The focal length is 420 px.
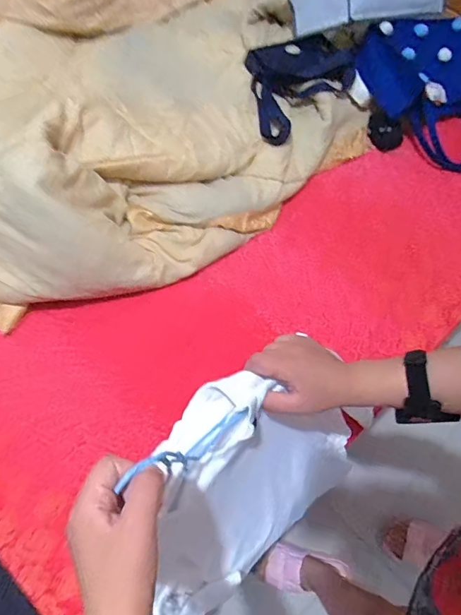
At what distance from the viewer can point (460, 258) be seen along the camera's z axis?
864 mm

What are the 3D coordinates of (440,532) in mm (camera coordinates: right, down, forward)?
(544, 583, 1059)

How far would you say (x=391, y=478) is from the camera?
1142 millimetres

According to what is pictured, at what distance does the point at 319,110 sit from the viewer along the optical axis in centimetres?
97.6

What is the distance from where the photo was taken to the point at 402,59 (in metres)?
0.970

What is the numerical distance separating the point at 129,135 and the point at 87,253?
0.257 meters

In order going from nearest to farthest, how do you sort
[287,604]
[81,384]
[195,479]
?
[195,479] < [81,384] < [287,604]

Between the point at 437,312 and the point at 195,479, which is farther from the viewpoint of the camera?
the point at 437,312

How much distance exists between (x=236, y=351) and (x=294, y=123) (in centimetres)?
52.2

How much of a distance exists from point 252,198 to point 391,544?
93.1 cm

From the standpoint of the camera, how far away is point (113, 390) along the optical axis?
28.93 inches

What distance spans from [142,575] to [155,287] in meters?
0.575

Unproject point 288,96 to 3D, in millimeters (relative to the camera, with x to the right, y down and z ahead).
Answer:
(135, -486, 958)

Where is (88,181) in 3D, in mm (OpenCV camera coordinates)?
(-261, -232, 779)

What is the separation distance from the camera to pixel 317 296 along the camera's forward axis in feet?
2.690

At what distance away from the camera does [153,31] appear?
111.0 centimetres

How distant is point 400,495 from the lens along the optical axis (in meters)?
1.120

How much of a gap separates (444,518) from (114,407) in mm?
922

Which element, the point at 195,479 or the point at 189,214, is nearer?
the point at 195,479

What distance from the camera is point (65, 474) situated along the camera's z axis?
687 mm

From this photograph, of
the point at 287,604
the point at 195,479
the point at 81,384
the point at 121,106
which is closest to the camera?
the point at 195,479

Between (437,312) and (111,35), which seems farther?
(111,35)

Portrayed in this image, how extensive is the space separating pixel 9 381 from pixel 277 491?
0.497m
